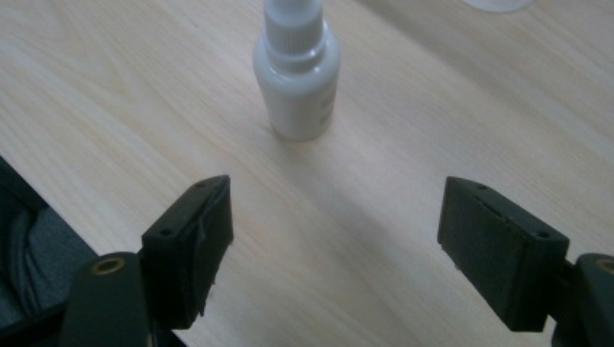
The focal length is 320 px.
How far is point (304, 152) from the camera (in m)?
0.149
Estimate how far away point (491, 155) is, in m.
0.146
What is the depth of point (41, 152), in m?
0.155
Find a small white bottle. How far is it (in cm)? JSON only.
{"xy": [297, 54], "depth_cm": 9.7}
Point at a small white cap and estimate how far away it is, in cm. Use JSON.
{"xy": [293, 16], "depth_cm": 8.5}
